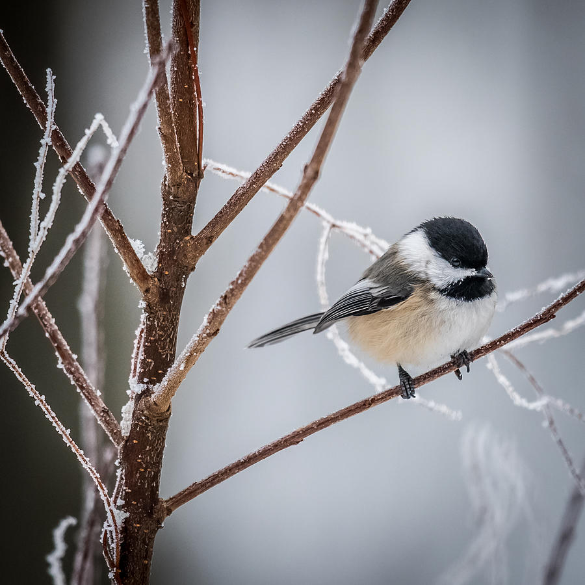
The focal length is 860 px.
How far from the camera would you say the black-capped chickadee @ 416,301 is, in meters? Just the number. 0.414
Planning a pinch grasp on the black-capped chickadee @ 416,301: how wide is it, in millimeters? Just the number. 71
